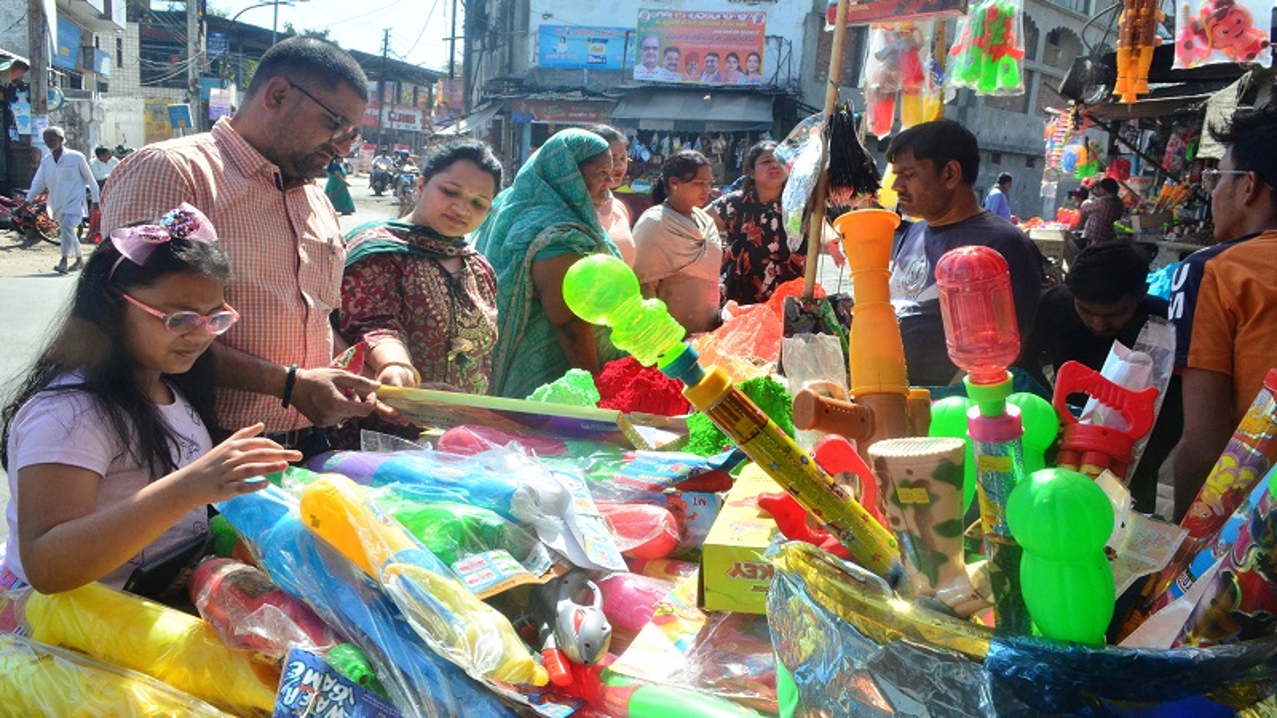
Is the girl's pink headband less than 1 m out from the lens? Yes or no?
no
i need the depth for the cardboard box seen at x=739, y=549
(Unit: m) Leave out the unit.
1.44
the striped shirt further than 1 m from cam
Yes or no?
yes
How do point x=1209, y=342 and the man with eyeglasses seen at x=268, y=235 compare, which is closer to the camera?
point x=1209, y=342
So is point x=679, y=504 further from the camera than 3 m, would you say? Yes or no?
no
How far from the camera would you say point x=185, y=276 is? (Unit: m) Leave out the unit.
1.68
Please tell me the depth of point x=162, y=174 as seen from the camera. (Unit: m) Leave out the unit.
1.97
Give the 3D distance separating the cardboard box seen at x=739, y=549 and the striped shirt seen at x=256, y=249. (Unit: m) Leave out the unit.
1.10
